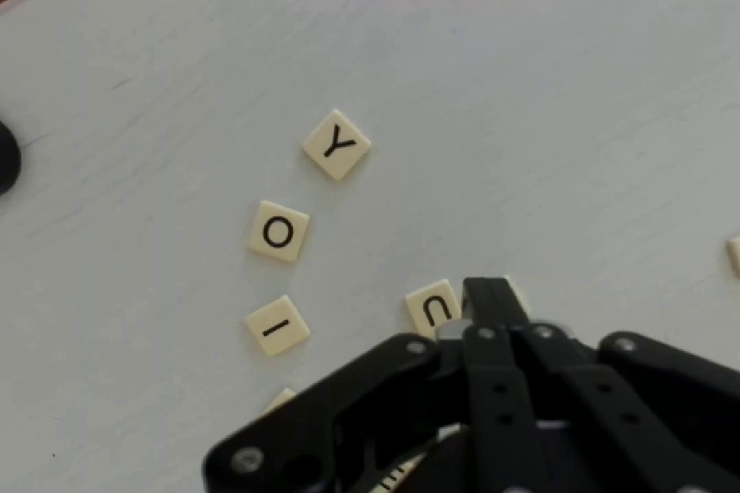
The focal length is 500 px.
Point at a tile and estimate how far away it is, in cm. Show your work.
Location: (336, 144)
Edges: (316, 126), (356, 164)
Span in the image = sqrt((356 - 316)**2 + (164 - 126)**2) = 55 px
True span ~ 1.9 cm
Distance = focal length * true span / span in the image = 500 * 1.9 / 55 = 17.3 cm
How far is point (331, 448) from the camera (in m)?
0.091
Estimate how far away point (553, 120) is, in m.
0.188
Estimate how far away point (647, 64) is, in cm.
18.7
